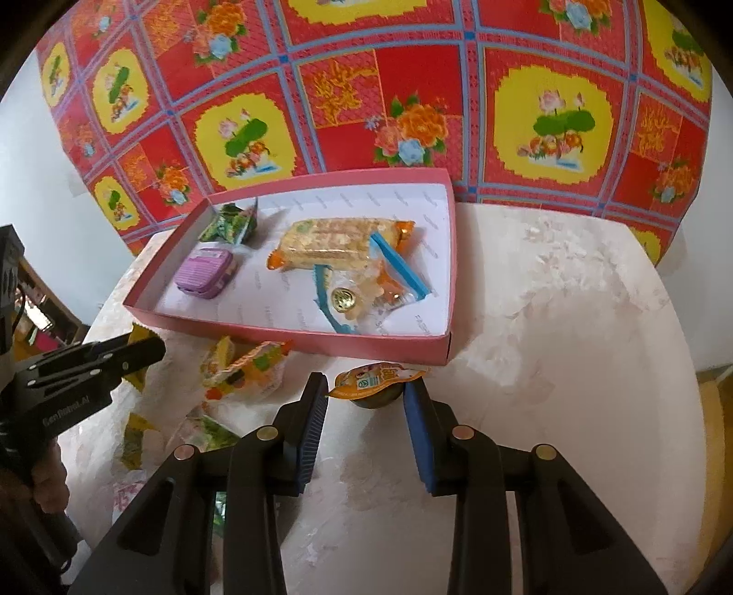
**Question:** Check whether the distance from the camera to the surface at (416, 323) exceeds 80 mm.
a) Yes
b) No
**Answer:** a

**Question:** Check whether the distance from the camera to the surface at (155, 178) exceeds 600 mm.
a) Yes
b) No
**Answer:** b

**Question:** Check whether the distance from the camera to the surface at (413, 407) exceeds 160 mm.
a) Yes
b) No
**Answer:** b

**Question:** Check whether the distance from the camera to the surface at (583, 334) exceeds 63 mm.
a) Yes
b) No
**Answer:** a

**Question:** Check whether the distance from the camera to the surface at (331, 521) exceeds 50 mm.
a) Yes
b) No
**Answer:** a

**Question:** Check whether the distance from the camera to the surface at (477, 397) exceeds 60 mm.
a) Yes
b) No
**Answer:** a

